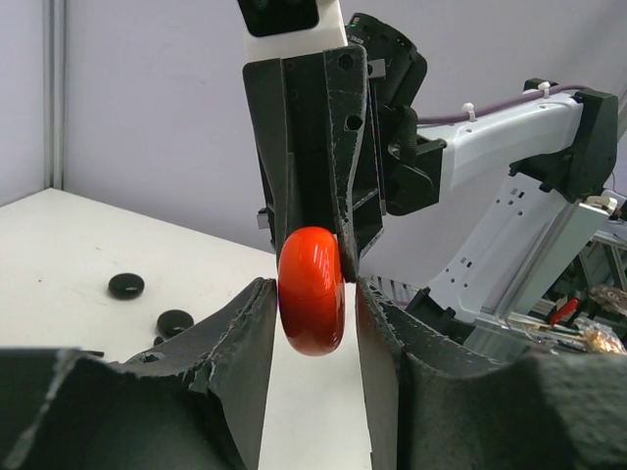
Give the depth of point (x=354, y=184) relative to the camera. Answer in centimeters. 20.9 cm.
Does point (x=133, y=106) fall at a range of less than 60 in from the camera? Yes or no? Yes.
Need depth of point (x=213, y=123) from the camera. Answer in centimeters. 76.4 cm.
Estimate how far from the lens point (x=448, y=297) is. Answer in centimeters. 49.9 cm.
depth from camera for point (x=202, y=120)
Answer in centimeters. 76.3 cm.
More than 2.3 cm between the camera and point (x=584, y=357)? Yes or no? Yes.
